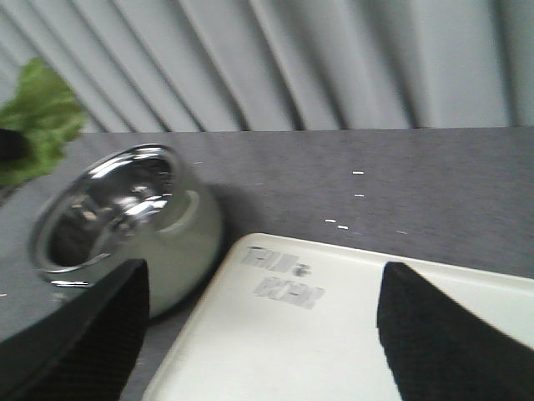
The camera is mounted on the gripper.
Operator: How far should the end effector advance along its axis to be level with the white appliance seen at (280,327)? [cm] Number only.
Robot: 27.4
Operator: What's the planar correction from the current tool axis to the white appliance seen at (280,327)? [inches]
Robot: 0.7 right, 9.5 down
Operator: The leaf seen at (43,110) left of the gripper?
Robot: yes
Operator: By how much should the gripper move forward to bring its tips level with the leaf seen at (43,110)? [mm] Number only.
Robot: 277
